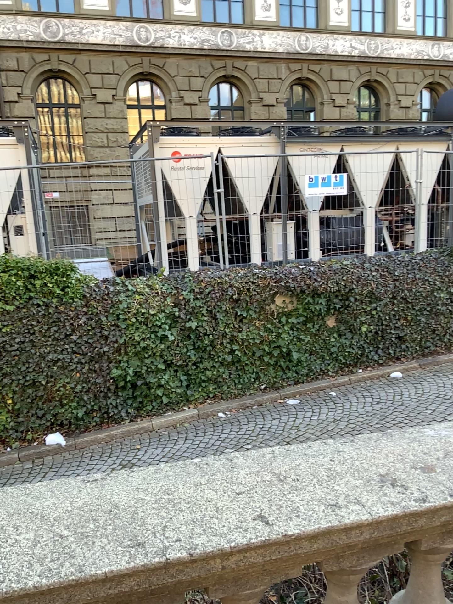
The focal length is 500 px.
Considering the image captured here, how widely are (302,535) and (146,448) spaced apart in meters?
0.47

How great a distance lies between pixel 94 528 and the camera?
90cm

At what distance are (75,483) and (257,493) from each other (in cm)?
38

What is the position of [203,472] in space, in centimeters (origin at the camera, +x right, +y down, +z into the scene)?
(-5, 39, 110)

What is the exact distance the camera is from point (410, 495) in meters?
1.02

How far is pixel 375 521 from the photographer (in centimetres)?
99

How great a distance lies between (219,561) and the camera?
922 mm

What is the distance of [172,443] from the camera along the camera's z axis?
4.22ft

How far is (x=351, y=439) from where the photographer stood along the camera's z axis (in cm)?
127

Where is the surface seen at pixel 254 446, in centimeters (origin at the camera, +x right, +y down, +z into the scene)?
(7, 38, 125)

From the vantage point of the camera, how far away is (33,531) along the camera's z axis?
89cm

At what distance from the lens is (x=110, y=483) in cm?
105

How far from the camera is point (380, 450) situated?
3.93ft

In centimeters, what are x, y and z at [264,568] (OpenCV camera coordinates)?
(8, 55, 101)
